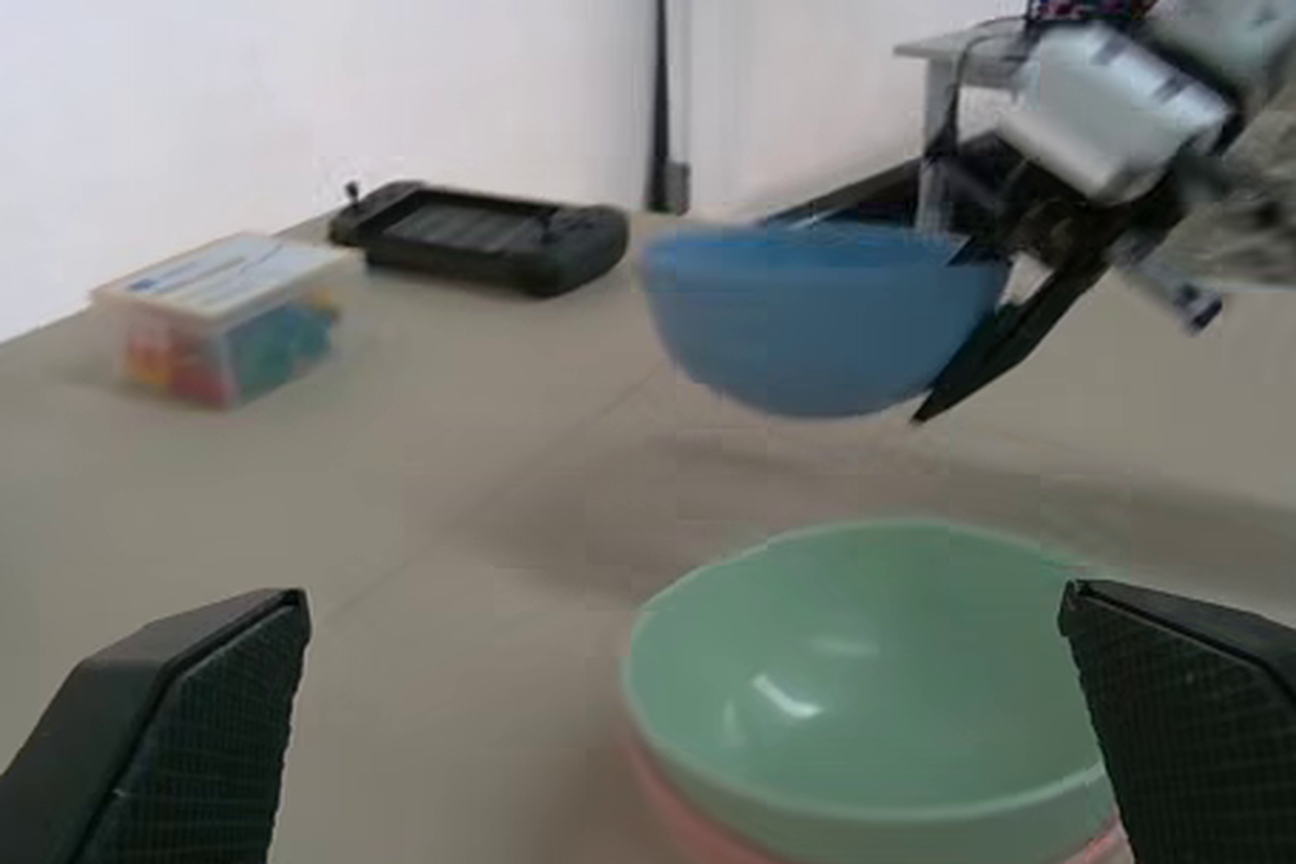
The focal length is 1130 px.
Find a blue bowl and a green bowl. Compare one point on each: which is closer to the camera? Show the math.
Blue bowl: pixel (873, 328), depth ≈ 39.5 cm
Green bowl: pixel (854, 692), depth ≈ 34.2 cm
Comparison: 34.2 < 39.5
Closer: green bowl
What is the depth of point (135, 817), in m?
0.066
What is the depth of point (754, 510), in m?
0.473
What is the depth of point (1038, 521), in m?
0.441
